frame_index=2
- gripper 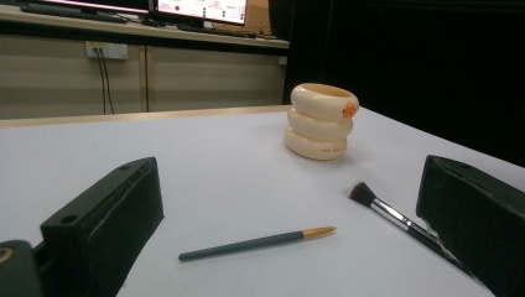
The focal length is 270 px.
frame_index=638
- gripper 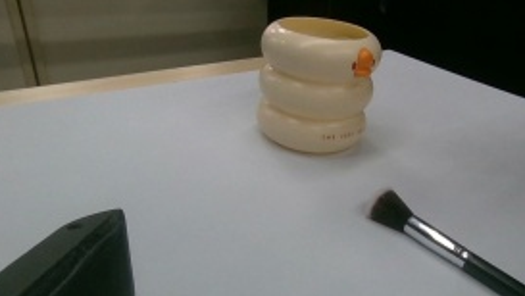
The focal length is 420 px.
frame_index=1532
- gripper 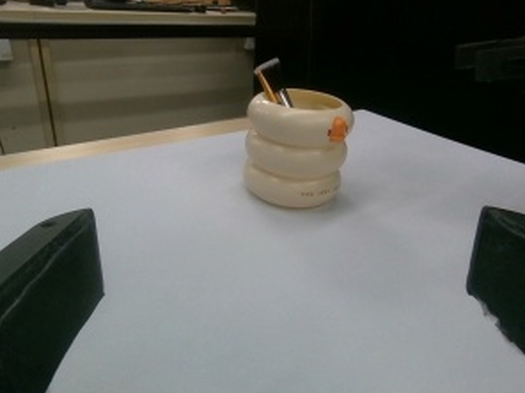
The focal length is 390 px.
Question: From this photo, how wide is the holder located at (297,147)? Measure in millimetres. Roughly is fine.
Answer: 96 millimeters

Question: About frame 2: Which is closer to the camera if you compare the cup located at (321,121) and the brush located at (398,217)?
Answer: the brush

